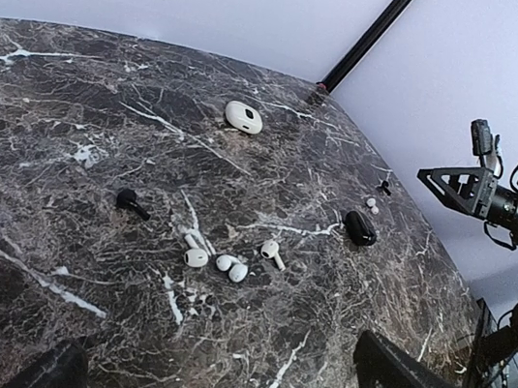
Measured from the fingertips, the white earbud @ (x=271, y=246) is 22.1 centimetres away.
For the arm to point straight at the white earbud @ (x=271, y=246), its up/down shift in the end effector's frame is 9.1 centimetres down.
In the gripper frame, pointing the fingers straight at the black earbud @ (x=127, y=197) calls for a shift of 7.2 centimetres left and 2.6 centimetres down.
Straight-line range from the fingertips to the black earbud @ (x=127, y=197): 18.3 centimetres.
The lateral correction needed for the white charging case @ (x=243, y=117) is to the right.
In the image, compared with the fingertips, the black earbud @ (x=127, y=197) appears higher.
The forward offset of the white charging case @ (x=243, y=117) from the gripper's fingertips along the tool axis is 36.0 centimetres.
